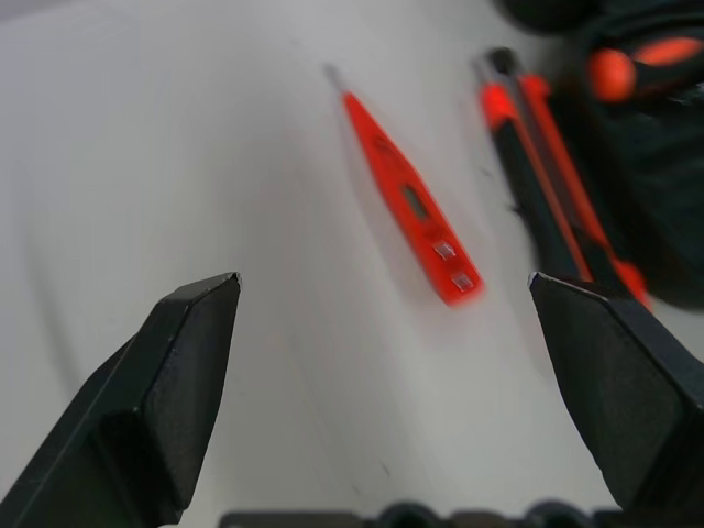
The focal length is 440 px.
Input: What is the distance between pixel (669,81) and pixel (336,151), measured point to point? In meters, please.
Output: approx. 0.151 m
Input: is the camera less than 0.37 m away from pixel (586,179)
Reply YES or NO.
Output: YES
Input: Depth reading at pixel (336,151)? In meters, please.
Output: approx. 0.199 m
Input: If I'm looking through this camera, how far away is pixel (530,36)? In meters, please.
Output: approx. 0.212 m
